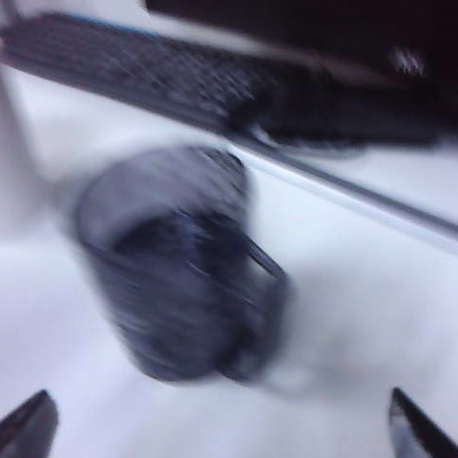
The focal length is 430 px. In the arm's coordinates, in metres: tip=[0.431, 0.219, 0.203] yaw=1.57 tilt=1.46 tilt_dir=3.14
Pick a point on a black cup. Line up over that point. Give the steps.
Black cup: pixel (198, 276)
Spot straight below the gripper: below the picture
Gap right in the picture ≈ -0.018 m
Gap up in the picture ≈ 0.068 m
Picture right, in the arm's axes = (cos(yaw), sin(yaw)) = (cos(1.57), sin(1.57)) = (0.001, 1.000)
Picture up, in the arm's axes = (-sin(yaw), cos(yaw)) = (-1.000, 0.001)
Move = gap right × picture right + gap up × picture up = -0.018 × (0.001, 1.000) + 0.068 × (-1.000, 0.001) = (-0.068, -0.018) m
New position = tip + move = (0.431, 0.219) + (-0.068, -0.018) = (0.363, 0.201) m
Length of the move = √((-0.068)² + (-0.018)²) = 0.070 m
Lined up already (within 0.02 m)? 0.070 ≥ 0.02, so no
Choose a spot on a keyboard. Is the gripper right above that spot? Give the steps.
Keyboard: pixel (203, 86)
Spot straight below the gripper: below the picture
Gap right in the picture ≈ -0.055 m
Gap up in the picture ≈ 0.354 m
Picture right, in the arm's axes = (cos(yaw), sin(yaw)) = (cos(1.57), sin(1.57)) = (0.001, 1.000)
Picture up, in the arm's axes = (-sin(yaw), cos(yaw)) = (-1.000, 0.001)
Move = gap right × picture right + gap up × picture up = -0.055 × (0.001, 1.000) + 0.354 × (-1.000, 0.001) = (-0.354, -0.055) m
New position = tip + move = (0.431, 0.219) + (-0.354, -0.055) = (0.077, 0.164) m
Length of the move = √((-0.354)² + (-0.055)²) = 0.358 m
Lined up (within 0.02 m)? 0.358 ≥ 0.02, so no
